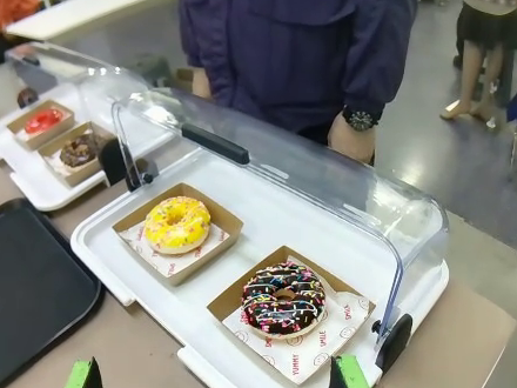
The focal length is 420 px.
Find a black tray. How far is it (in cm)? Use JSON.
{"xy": [5, 289], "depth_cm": 56.1}
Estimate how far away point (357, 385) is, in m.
0.11
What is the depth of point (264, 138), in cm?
41.7
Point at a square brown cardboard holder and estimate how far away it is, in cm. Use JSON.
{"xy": [222, 218], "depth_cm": 58.3}
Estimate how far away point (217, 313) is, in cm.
47.7
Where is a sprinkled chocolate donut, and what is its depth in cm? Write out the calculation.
Location: (284, 295)
Edge pixels: (243, 312), (324, 290)
Apparent size = sqrt((324 - 243)^2 + (312 - 290)^2) = 84 px
True size: about 9.2 cm
Depth = focal length * true size / apparent size = 420 * 9.2 / 84 = 46.0 cm
